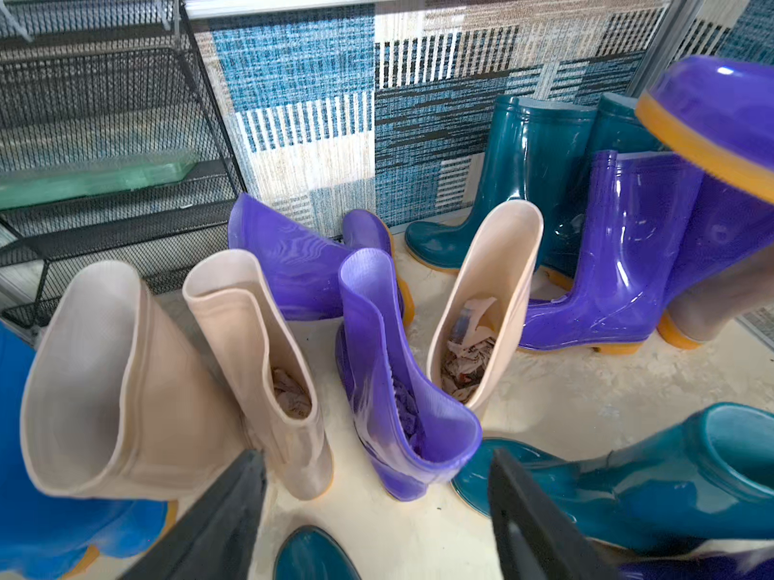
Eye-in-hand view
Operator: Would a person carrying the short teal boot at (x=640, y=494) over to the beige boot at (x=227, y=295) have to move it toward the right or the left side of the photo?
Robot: left
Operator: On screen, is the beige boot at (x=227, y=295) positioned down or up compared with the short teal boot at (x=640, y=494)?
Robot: up
